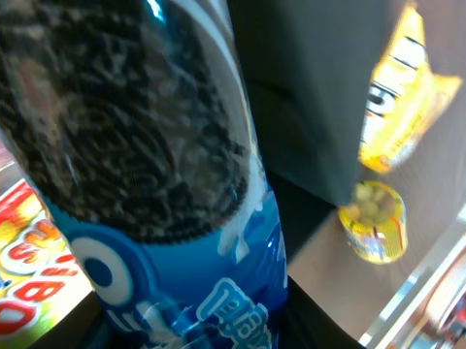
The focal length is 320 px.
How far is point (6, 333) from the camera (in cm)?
14.9
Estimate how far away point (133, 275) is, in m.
0.059
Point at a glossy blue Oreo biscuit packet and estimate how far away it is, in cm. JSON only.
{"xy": [103, 77], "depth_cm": 4.8}
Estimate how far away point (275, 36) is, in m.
0.099
